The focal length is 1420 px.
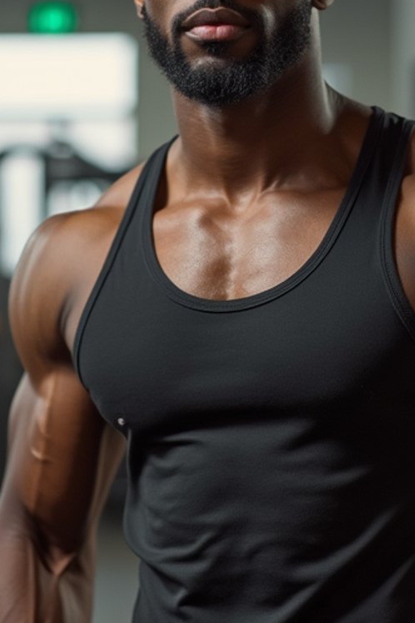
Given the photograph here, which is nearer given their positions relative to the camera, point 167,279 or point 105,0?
point 167,279

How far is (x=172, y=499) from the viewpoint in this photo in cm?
123

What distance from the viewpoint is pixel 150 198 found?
1.35m

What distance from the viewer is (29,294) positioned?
1.38 m

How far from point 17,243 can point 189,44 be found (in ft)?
25.5

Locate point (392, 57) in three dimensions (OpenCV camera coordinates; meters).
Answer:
(1.27, -1.74, 9.78)

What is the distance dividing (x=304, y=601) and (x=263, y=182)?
14.9 inches

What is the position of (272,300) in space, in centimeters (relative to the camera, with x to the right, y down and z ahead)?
(5, -1, 119)

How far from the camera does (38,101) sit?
10.2 meters

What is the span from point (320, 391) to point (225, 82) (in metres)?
0.29

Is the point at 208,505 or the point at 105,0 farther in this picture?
the point at 105,0

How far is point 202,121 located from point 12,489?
1.39 feet

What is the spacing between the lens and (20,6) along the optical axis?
10057mm

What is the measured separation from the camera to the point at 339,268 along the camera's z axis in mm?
1175

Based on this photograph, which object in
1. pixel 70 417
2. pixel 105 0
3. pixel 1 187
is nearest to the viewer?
pixel 70 417

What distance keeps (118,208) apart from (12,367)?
17.9 feet

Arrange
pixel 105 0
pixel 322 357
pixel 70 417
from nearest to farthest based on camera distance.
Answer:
pixel 322 357, pixel 70 417, pixel 105 0

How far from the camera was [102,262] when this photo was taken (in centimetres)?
132

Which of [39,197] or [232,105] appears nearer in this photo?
[232,105]

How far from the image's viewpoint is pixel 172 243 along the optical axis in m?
1.29

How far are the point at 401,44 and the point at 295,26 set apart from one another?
3.57m

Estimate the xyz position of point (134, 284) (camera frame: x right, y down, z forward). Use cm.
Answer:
(-6, -2, 126)

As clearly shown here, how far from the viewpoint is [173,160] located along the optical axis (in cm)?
138
